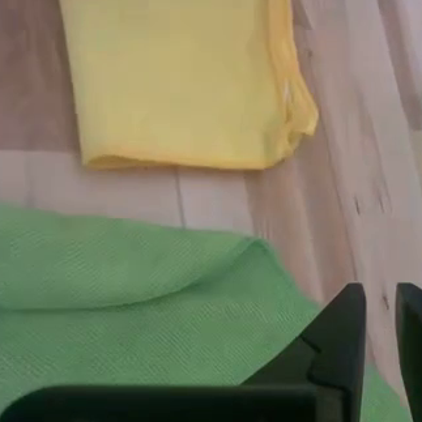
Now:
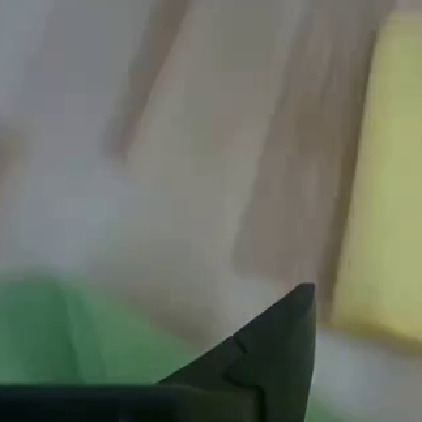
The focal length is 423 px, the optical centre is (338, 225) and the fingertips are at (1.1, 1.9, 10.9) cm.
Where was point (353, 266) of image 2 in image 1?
[88, 119]
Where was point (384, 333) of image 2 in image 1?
[131, 164]
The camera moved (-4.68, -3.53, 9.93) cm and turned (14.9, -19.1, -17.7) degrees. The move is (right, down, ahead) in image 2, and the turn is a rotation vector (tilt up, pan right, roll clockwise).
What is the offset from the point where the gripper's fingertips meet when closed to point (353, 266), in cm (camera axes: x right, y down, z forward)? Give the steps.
In image 1: (88, 119)
Lens distortion: small
With the camera's turn undone = (88, 119) rotated by (-14.9, 19.1, 17.7) degrees = (278, 196)
Shift in x = 278 - 353 = -75 px
Pixels from centre = 278 - 338 = -60 px
Depth = (focal length * move right - pixels from centre * move ahead) / shift = (423 * (-4.68) - (-60) * 9.93) / (-75) = (-1979.64 - (-595.8)) / (-75) = -1383.84 / (-75) = 18.5 cm
Right of the camera = (x - centre x) * depth / focal length = (353 - 338) * 18.5 / 423 = 0.7 cm
Down from the camera = (y - centre y) * depth / focal length = (266 - 225) * 18.5 / 423 = 1.8 cm
From the fingertips = (right, down, depth) - fingertips = (0.7, 1.8, 18.5) - (1.1, 1.9, 10.9) = (-0.4, -0.1, 7.6) cm
Between the fingers? no
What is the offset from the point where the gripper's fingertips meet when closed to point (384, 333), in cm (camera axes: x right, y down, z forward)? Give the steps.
In image 1: (131, 164)
Lens distortion: small
With the camera's turn undone = (131, 164) rotated by (-14.9, 19.1, 17.7) degrees = (295, 241)
Shift in y = 241 - 333 = -92 px
Pixels from centre = 241 - 225 = 16 px
Depth = (focal length * move down - pixels from centre * move ahead) / shift = (423 * (-3.53) - 16 * 9.93) / (-92) = (-1493.19 - 158.88) / (-92) = -1652.07 / (-92) = 18.0 cm
Right of the camera = (x - centre x) * depth / focal length = (384 - 338) * 18.0 / 423 = 2.0 cm
Down from the camera = (y - centre y) * depth / focal length = (333 - 225) * 18.0 / 423 = 4.6 cm
From the fingertips = (right, down, depth) - fingertips = (2.0, 4.6, 18.0) - (1.1, 1.9, 10.9) = (0.9, 2.7, 7.1) cm
Between the fingers? no
